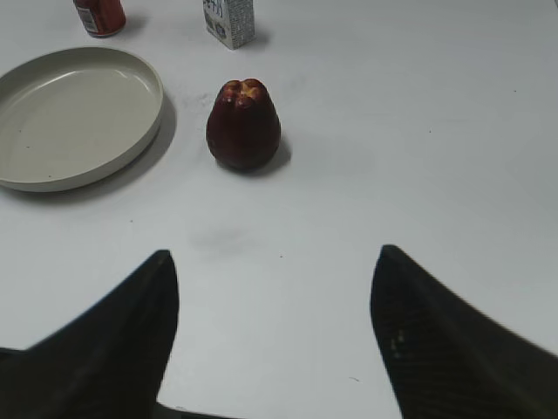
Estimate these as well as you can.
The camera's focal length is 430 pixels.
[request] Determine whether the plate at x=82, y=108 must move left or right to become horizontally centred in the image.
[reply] right
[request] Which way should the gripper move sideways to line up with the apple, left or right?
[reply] left
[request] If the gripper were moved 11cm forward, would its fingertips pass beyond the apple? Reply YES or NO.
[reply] NO
